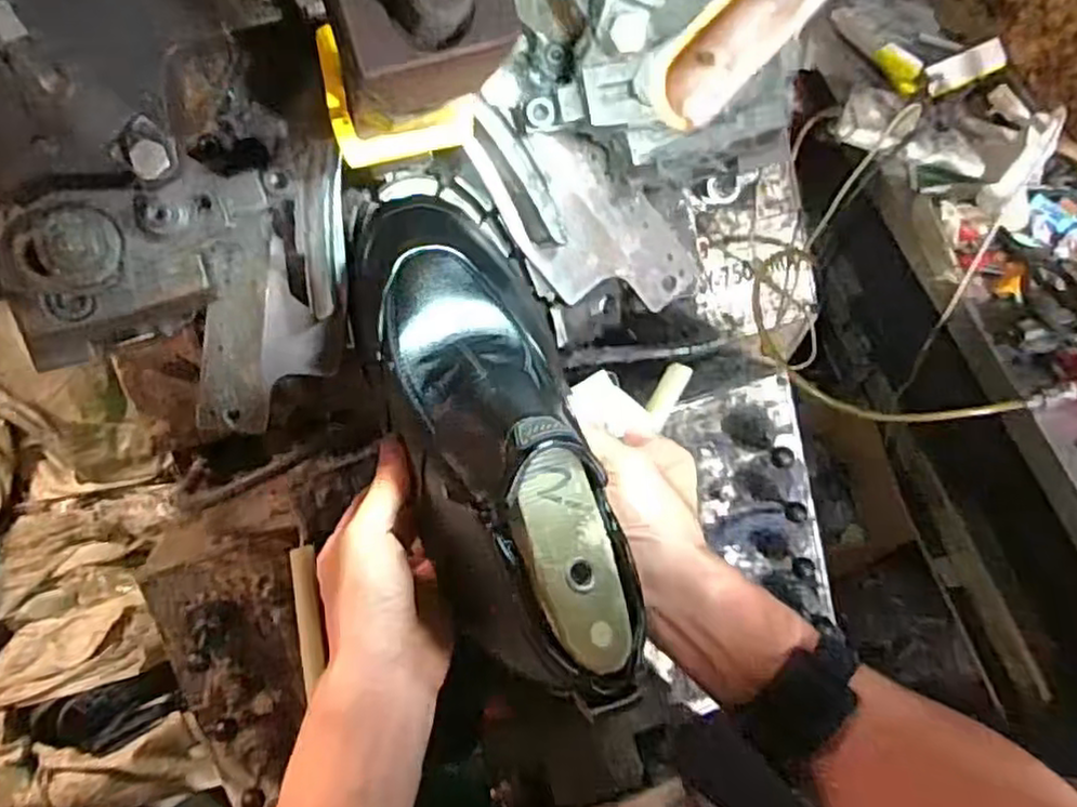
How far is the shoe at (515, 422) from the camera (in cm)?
41.3
